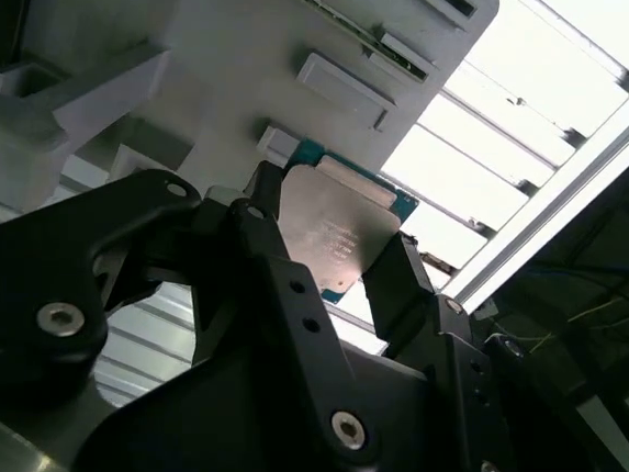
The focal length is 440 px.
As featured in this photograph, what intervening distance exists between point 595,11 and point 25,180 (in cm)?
28.2

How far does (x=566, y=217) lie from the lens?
29.9 cm

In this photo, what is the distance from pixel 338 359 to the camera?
0.239ft

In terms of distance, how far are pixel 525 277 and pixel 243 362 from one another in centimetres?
138.4

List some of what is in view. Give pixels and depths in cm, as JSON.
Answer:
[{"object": "cpu", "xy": [338, 235], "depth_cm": 14.7}, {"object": "grey fixture tray", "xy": [229, 43], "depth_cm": 23.9}]

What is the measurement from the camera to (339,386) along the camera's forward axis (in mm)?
67

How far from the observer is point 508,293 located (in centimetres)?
133.7

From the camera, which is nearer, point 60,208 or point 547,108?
point 60,208

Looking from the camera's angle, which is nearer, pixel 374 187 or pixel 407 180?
pixel 374 187

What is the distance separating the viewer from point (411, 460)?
70 millimetres

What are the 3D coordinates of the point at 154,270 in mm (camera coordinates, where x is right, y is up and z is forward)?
(-37, -8, 99)

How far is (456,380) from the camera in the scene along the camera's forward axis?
85 millimetres

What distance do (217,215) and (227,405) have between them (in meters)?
0.056

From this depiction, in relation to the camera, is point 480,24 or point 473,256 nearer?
point 480,24

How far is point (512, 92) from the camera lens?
0.259 metres

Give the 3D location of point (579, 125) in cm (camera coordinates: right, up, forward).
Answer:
(16.3, 6.8, 26.9)

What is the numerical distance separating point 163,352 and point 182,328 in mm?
37

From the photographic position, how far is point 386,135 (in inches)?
10.42
